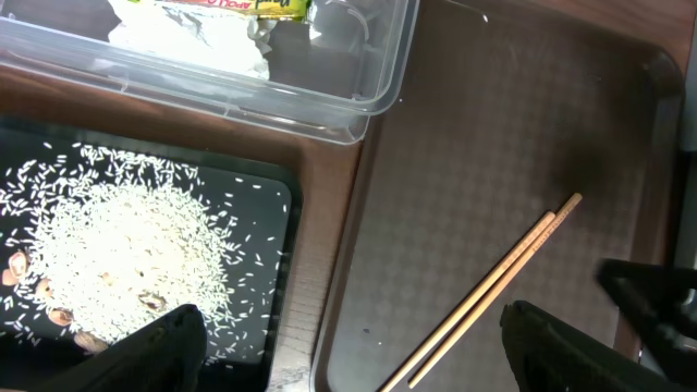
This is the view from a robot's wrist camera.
Input: Measure pixel [36, 278] to pixel [221, 73], straight line. I need it in cm. Just the number.
Output: 22.9
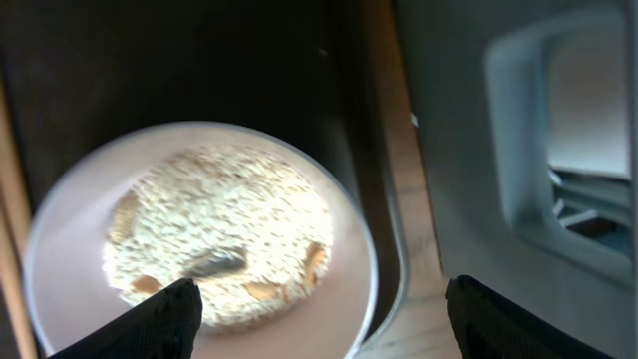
Input: Measure pixel [369, 342] to pixel [247, 303], straight line. I need it in cm. Just the number.
Output: 7.4
